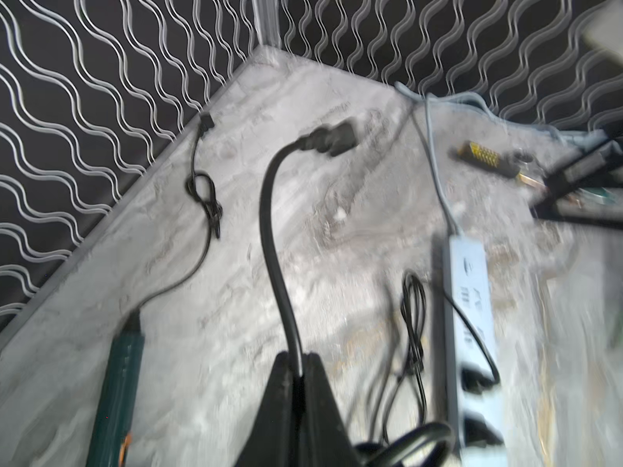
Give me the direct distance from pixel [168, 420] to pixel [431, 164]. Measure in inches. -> 19.2in.
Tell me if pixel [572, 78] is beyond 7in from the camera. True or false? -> True.
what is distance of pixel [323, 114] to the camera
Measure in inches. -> 18.8in.
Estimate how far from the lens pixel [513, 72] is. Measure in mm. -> 450mm.
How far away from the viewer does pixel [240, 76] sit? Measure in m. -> 0.520m.
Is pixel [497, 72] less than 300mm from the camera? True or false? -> False.
